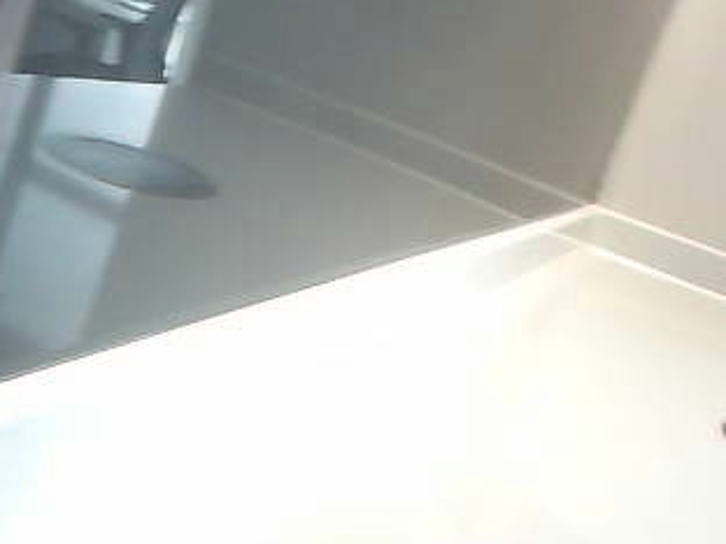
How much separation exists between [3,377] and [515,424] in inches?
13.87

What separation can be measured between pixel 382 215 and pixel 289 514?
0.27m

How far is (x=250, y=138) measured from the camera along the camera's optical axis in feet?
1.56

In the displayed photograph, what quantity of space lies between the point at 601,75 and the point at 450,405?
55.0 cm

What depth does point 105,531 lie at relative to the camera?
0.38 meters

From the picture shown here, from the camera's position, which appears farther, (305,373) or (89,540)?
(305,373)

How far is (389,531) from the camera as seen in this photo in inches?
17.77

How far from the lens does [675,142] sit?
1.27 meters

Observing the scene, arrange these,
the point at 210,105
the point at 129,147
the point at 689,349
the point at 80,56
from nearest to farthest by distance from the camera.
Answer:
the point at 80,56
the point at 129,147
the point at 210,105
the point at 689,349

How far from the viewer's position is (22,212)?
0.35m

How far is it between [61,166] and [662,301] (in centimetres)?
90.0

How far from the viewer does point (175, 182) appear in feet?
1.41

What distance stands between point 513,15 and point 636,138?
1.921 feet

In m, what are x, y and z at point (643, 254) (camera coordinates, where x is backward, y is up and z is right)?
(-1.285, 0.022, 0.338)

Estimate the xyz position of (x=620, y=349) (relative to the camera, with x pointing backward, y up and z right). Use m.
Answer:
(-0.887, -0.064, 0.213)

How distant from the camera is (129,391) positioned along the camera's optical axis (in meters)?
0.41

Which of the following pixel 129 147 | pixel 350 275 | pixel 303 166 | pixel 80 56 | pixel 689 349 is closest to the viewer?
pixel 80 56

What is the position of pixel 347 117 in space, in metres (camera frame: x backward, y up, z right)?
(-0.561, 0.083, -0.008)

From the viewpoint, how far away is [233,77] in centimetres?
44.1

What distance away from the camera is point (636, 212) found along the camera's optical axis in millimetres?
1291

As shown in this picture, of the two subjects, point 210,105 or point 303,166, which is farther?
point 303,166

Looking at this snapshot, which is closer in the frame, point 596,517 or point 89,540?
point 89,540

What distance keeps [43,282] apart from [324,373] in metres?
0.26
